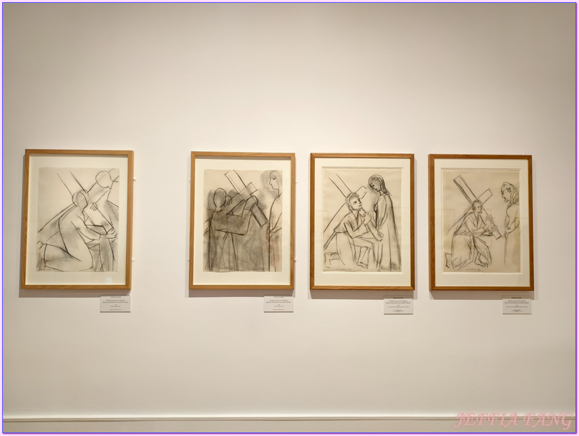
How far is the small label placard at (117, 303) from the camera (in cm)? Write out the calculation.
Edges: (99, 303), (130, 303)
True span: about 19.0 cm
Span in the image = 130 - 99 = 31 px
Focal length: about 380 px
Depth = focal length * true span / span in the image = 380 * 19.0 / 31 = 232.9 cm
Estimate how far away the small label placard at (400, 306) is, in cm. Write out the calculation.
Edges: (383, 306), (413, 306)
True span: about 18.9 cm
Span in the image = 413 - 383 = 30 px
Depth = focal length * true span / span in the image = 380 * 18.9 / 30 = 239.4 cm
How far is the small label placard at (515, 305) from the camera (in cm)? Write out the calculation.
Edges: (501, 305), (531, 305)
True span: about 18.9 cm
Span in the image = 531 - 501 = 30 px
Depth = focal length * true span / span in the image = 380 * 18.9 / 30 = 239.4 cm
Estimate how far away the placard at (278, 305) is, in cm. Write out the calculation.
Edges: (263, 303), (293, 303)
True span: about 18.7 cm
Span in the image = 293 - 263 = 30 px
Depth = focal length * true span / span in the image = 380 * 18.7 / 30 = 236.9 cm
